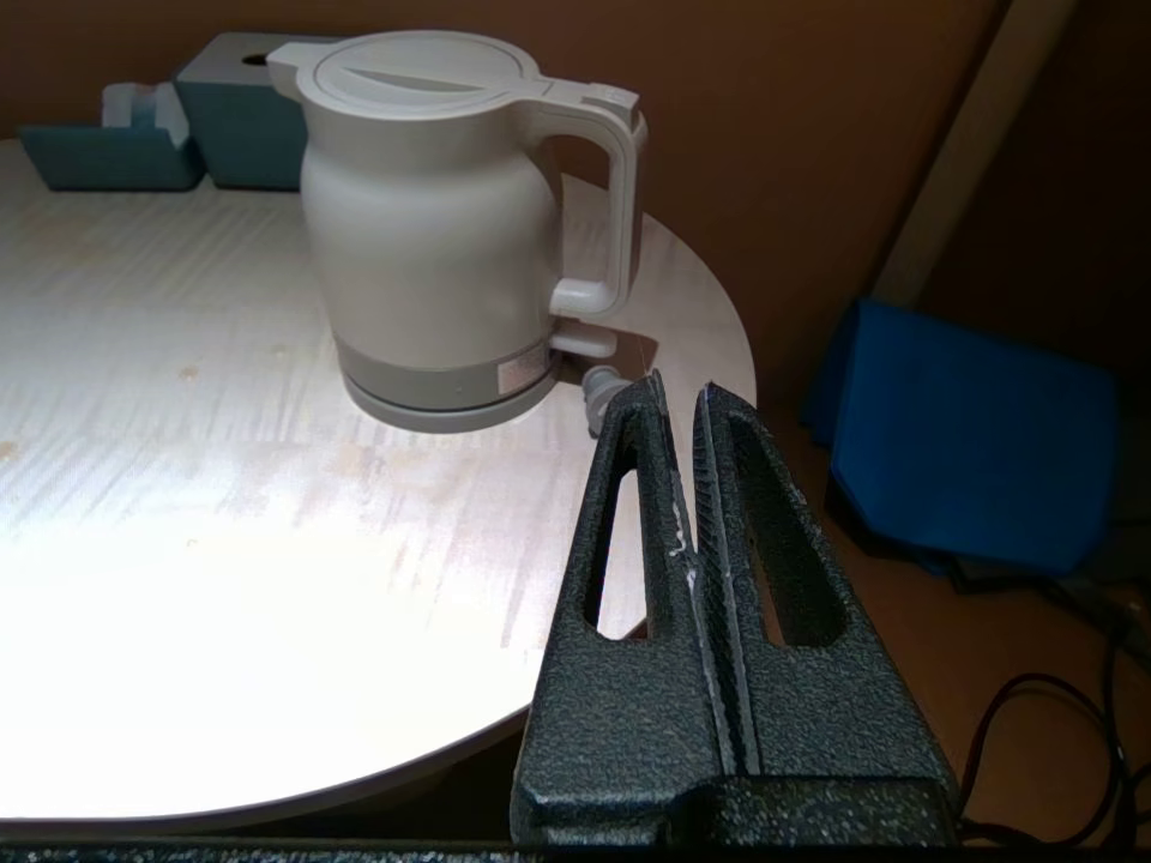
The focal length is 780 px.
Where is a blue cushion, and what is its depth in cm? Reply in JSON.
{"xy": [963, 421], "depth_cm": 75.3}
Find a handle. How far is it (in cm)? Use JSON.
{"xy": [590, 112], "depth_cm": 35.8}
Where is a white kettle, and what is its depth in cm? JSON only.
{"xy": [435, 109], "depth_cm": 33.9}
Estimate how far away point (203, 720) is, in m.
0.331
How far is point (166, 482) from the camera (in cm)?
42.0
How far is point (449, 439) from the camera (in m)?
0.449
